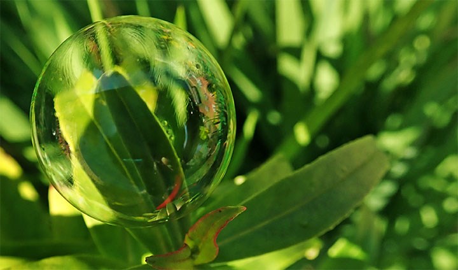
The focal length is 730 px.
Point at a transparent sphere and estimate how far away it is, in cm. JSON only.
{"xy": [133, 121], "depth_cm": 13.0}
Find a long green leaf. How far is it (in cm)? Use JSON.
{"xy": [305, 201], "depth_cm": 15.7}
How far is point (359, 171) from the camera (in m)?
0.162
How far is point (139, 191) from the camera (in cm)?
12.5
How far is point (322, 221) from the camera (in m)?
0.155
